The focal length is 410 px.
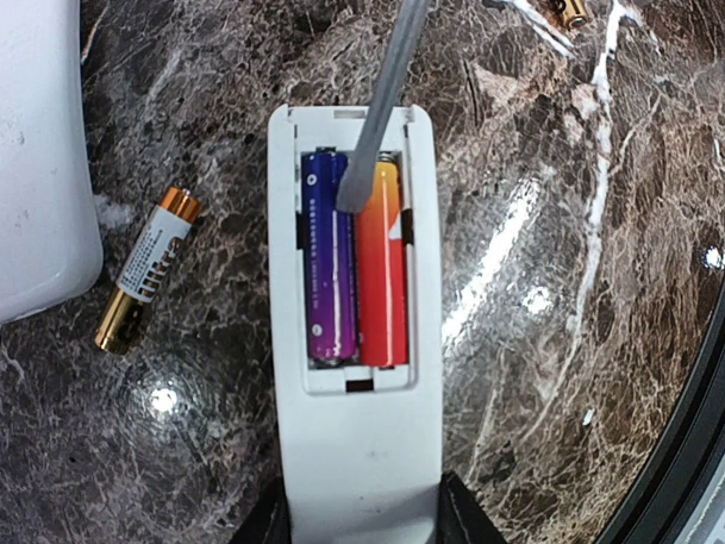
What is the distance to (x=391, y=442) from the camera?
0.08 meters

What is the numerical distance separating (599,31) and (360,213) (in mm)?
125

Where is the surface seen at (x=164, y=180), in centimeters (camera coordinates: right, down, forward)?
(-5.1, -2.4, 9.5)

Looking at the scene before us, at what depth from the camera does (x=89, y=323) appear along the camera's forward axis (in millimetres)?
91

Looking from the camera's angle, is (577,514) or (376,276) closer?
(376,276)

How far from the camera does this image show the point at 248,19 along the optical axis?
0.10 meters

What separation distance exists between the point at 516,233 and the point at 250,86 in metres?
0.08

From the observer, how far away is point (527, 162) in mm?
110

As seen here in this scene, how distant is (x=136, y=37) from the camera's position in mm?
94

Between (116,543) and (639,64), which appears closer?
(116,543)

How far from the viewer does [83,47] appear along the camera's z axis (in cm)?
9.1

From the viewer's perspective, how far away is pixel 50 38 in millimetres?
74

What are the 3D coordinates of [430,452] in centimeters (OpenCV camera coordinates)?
(1.5, 3.9, 8.2)

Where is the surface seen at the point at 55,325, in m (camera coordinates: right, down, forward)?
(-0.084, 0.014, 0.089)

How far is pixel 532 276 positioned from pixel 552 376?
3.1cm

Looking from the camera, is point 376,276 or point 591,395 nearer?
point 376,276

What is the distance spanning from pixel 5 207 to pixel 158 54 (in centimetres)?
5.9

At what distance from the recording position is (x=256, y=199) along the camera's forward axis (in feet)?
0.32

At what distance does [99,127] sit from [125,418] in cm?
8.0

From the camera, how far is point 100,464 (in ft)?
0.29

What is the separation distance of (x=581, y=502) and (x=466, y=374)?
0.231 ft
